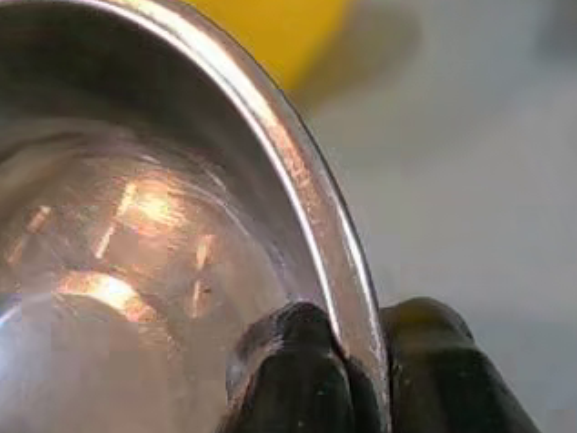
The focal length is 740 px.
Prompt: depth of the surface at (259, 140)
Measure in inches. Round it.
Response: 4 in

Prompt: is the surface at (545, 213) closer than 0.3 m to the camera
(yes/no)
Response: Yes

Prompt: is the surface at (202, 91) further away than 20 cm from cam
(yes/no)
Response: No

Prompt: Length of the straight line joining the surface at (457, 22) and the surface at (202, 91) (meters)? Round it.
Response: 0.13 m

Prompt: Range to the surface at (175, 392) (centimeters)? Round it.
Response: 13 cm

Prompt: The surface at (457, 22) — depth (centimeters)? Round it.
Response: 22 cm

